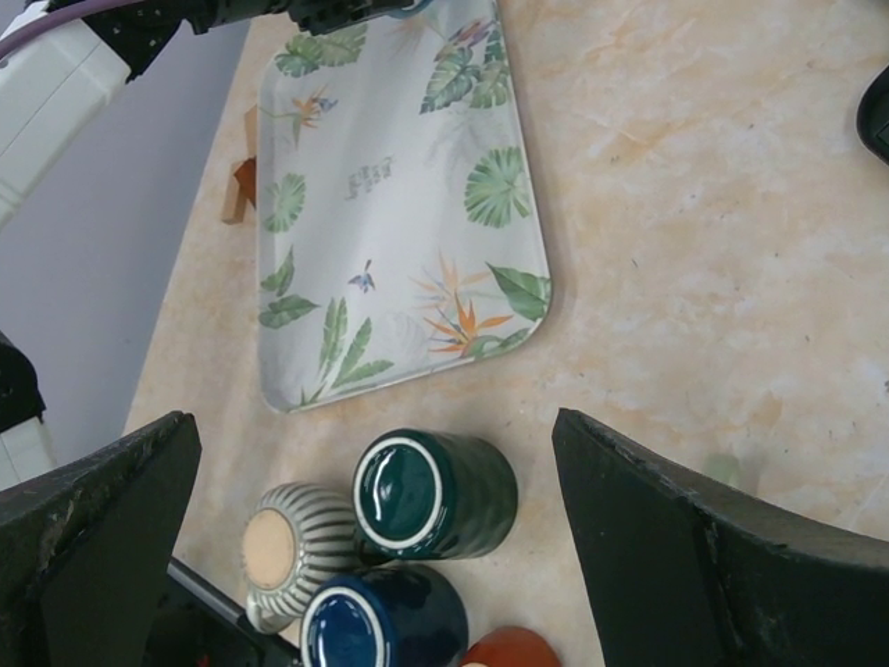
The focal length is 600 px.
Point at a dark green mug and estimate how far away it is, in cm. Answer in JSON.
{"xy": [432, 478], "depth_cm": 36.9}
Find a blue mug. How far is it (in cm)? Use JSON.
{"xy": [384, 617], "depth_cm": 36.9}
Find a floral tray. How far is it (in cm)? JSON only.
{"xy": [404, 270], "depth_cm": 52.8}
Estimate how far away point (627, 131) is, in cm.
43.9
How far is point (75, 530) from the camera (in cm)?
9.0
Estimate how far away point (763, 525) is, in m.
0.078
